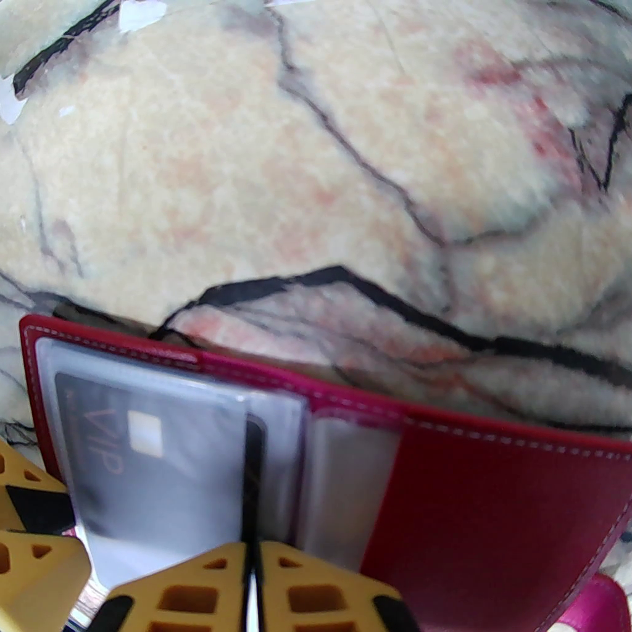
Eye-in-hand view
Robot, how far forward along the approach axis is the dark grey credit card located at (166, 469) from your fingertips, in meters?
About 0.006 meters
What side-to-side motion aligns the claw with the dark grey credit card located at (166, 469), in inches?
Left by 0.9 inches
